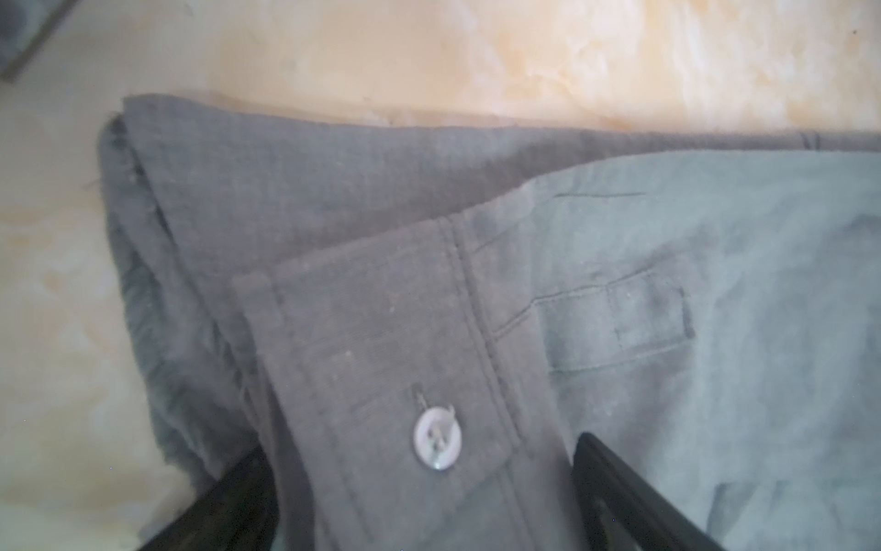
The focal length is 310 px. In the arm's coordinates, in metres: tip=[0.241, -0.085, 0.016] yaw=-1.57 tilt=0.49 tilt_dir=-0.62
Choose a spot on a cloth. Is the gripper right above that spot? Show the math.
Cloth: pixel (644, 299)
Spot straight below the gripper: (422, 444)
Gap right in the image: about 0.092 m
Gap up in the image: about 0.040 m
Image right, in the arm's axes = (cos(yaw), sin(yaw)) = (cos(-1.57), sin(-1.57)) = (0.001, -1.000)
Image up, in the arm's axes = (-sin(yaw), cos(yaw)) = (1.000, 0.001)
Move = gap right * image right + gap up * image up = 0.092 * (0.001, -1.000) + 0.040 * (1.000, 0.001) = (0.040, -0.092) m
Goal = tip + move = (0.241, -0.085) + (0.040, -0.092) = (0.281, -0.177) m
Length of the move = sqrt(0.040^2 + (-0.092)^2) = 0.100 m
Lined up (within 0.02 m)? 0.100 >= 0.02, so no
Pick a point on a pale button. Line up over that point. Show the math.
Pale button: pixel (436, 433)
Spot straight below the gripper: (422, 444)
Gap right in the image: about -0.001 m
Gap up in the image: about 0.014 m
Image right, in the arm's axes = (cos(yaw), sin(yaw)) = (cos(-1.57), sin(-1.57)) = (0.001, -1.000)
Image up, in the arm's axes = (-sin(yaw), cos(yaw)) = (1.000, 0.001)
Move = gap right * image right + gap up * image up = -0.001 * (0.001, -1.000) + 0.014 * (1.000, 0.001) = (0.014, 0.001) m
Goal = tip + move = (0.241, -0.085) + (0.014, 0.001) = (0.255, -0.084) m
Length of the move = sqrt(0.014^2 + 0.001^2) = 0.014 m
Lined up to begin with (within 0.02 m)? 0.014 < 0.02, so yes
